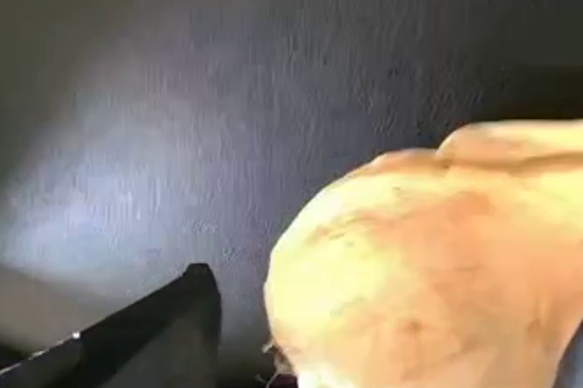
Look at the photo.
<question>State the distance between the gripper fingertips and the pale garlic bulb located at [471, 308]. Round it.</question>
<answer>That's about 0.03 m.</answer>
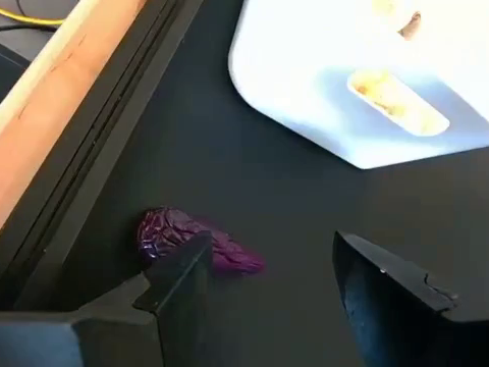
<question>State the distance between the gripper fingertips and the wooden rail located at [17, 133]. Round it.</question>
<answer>That's about 0.09 m.</answer>
